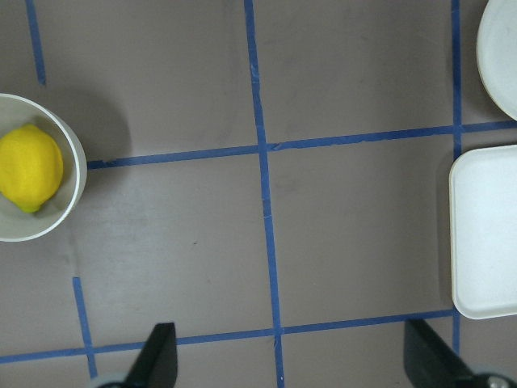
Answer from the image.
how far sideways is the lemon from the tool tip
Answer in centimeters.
25.0 centimetres to the left

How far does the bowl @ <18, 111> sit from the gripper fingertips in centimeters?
40.9 centimetres

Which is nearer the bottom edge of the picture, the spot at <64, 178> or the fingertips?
The fingertips

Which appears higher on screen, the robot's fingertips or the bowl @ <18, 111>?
The bowl @ <18, 111>

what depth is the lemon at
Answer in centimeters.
38.8 centimetres

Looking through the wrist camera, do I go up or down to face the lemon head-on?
Up

